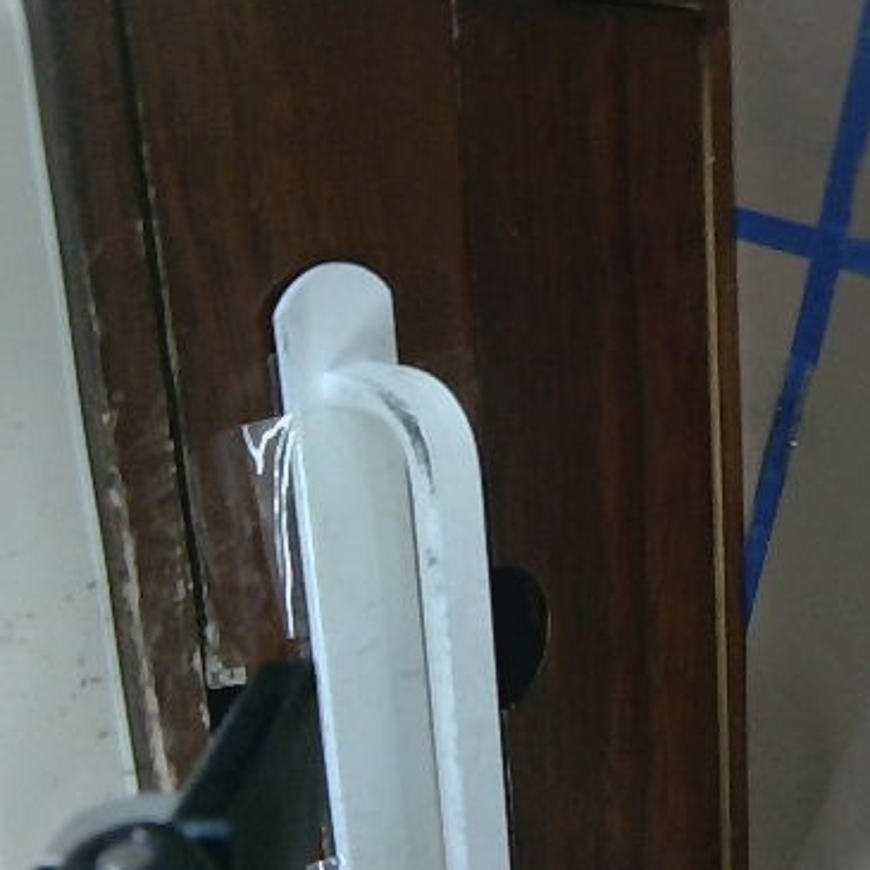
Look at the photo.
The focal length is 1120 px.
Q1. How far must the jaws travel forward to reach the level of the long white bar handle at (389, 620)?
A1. 8.2 cm.

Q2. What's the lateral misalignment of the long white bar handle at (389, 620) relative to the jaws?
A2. Left: 5.3 cm.

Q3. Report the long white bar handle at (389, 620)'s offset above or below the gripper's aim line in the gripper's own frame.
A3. Down: 2.7 cm.

